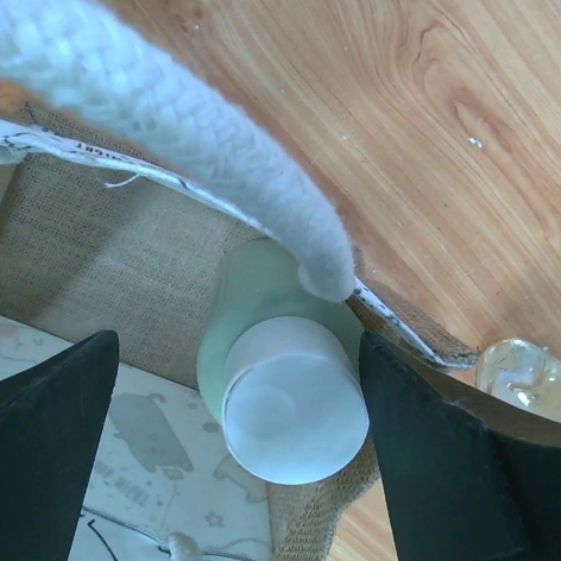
Q1. Say whether the white translucent bottle at (277, 359) is left of the gripper.
A1. Nope

